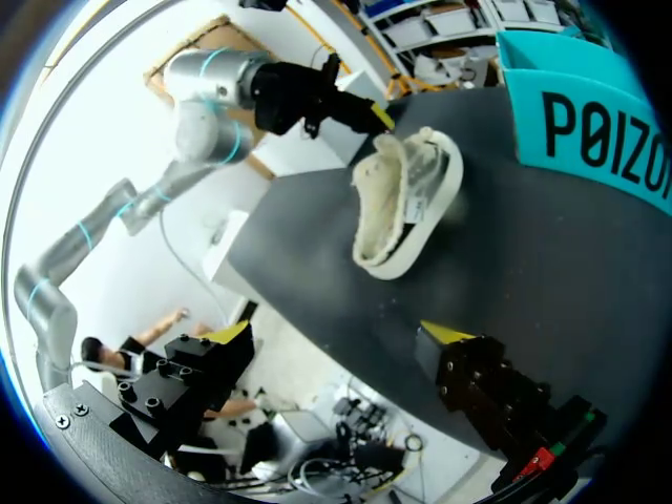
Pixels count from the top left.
> Which is farther from the spot the photo was taken from, the surface at [230, 104] or the surface at [260, 417]? Return JSON.
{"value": "surface at [260, 417]"}
> need distance the surface at [492, 352] to the surface at [418, 299]
[cm] Return JSON.
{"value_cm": 19.3}
> Are the camera and the surface at [297, 284] separated by more than 73 cm? Return JSON.
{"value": false}
> What's the camera depth reading for the surface at [418, 299]? [cm] Return JSON.
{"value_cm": 25.5}
